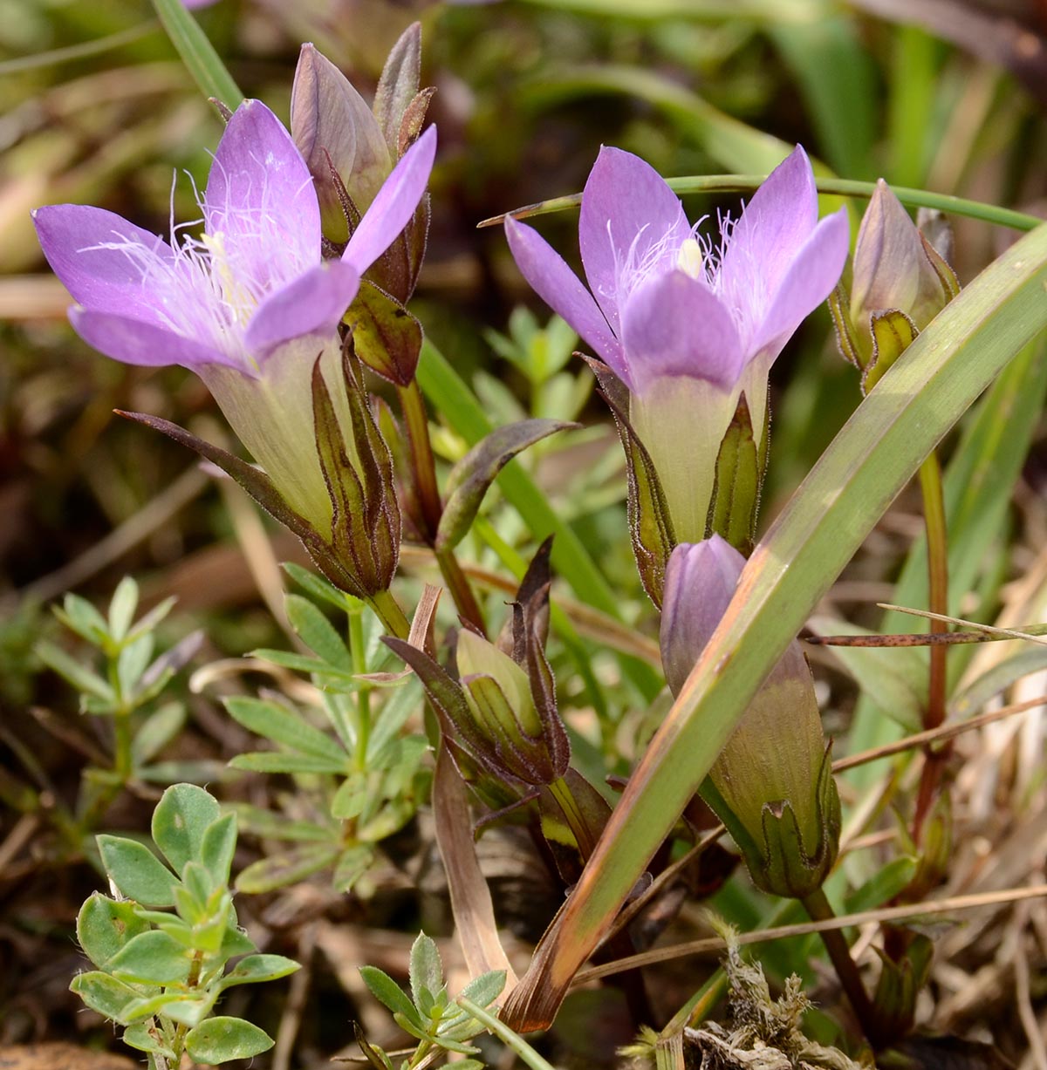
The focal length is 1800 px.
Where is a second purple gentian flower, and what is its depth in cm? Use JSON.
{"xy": [239, 290], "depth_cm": 11.9}
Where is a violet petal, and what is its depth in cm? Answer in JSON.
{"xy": [262, 201], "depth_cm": 12.2}
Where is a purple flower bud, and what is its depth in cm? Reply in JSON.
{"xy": [763, 739], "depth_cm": 11.4}
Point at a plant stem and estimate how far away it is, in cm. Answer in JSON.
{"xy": [938, 626], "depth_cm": 14.3}
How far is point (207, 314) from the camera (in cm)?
11.7
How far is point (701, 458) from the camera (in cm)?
11.7
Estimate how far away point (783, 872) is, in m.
0.117
